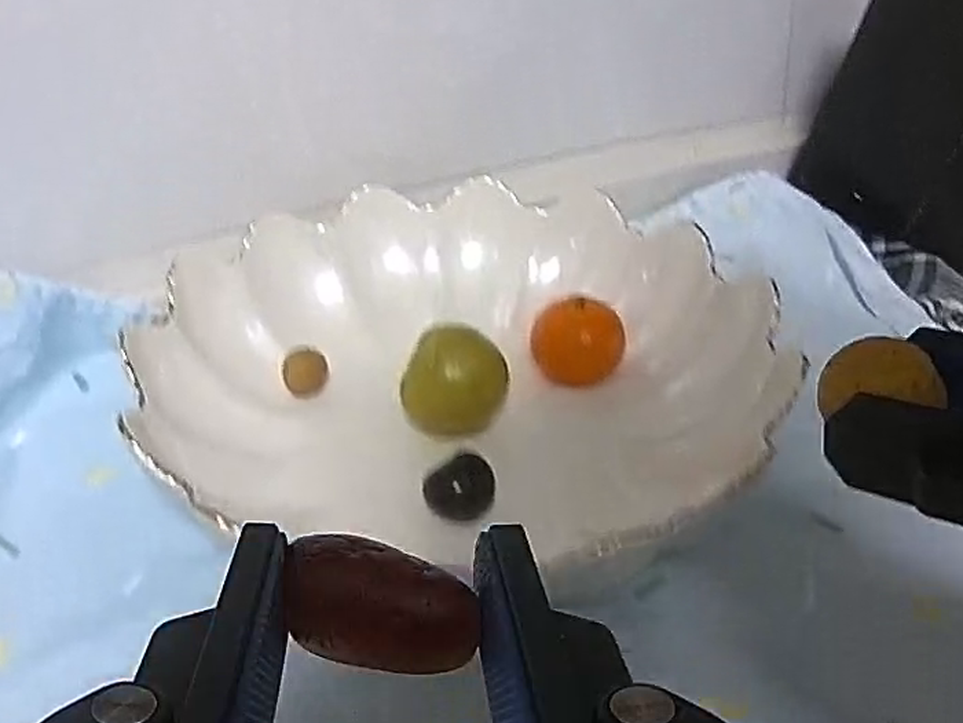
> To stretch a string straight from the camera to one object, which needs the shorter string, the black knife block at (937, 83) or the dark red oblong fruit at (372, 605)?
the dark red oblong fruit
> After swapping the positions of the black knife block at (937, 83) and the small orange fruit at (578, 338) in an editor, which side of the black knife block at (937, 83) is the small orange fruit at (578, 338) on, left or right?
right
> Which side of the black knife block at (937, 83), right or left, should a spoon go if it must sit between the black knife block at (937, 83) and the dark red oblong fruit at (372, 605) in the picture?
left
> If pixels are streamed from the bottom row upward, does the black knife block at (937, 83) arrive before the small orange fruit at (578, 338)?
no
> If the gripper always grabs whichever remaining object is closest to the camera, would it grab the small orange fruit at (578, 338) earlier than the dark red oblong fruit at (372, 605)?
no
